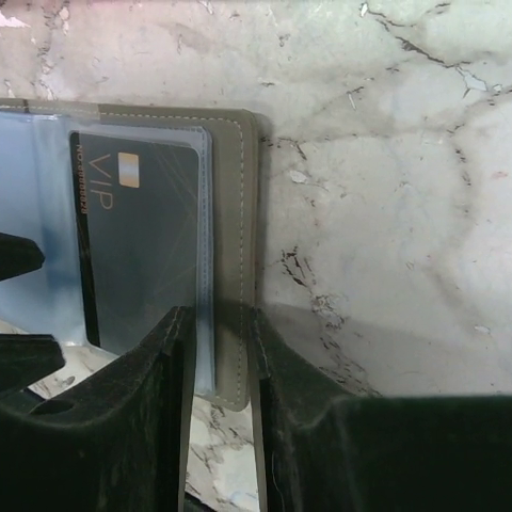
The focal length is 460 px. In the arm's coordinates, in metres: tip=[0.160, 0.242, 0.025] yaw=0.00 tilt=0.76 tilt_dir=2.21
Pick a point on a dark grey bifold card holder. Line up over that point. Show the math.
Dark grey bifold card holder: at (232, 128)
Going straight down, the gripper lands at: (231, 309)
Error right in the image ≈ 0.002 m
Error up in the image ≈ 0.058 m
Image right, in the arm's axes = (cos(yaw), sin(yaw)) = (cos(0.00), sin(0.00)) = (1.000, 0.000)
Image up, in the arm's axes = (-sin(yaw), cos(yaw)) = (0.000, 1.000)
Move = error right * image right + error up * image up = 0.002 * (1.000, 0.000) + 0.058 * (0.000, 1.000) = (0.002, 0.058) m
Goal = tip + move = (0.160, 0.242) + (0.002, 0.058) = (0.162, 0.300) m
Distance to move = sqrt(0.002^2 + 0.058^2) = 0.058 m
Lined up to begin with (within 0.02 m)? 0.058 >= 0.02, so no
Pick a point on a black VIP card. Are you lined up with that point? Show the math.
Black VIP card: at (134, 175)
Going straight down, the gripper lands at: (231, 309)
Error right in the image ≈ -0.033 m
Error up in the image ≈ 0.043 m
Image right, in the arm's axes = (cos(yaw), sin(yaw)) = (cos(0.00), sin(0.00)) = (1.000, 0.000)
Image up, in the arm's axes = (-sin(yaw), cos(yaw)) = (0.000, 1.000)
Move = error right * image right + error up * image up = -0.033 * (1.000, 0.000) + 0.043 * (0.000, 1.000) = (-0.033, 0.043) m
Goal = tip + move = (0.160, 0.242) + (-0.033, 0.043) = (0.127, 0.285) m
Distance to move = sqrt((-0.033)^2 + 0.043^2) = 0.054 m
Lined up (within 0.02 m)? 0.054 >= 0.02, so no
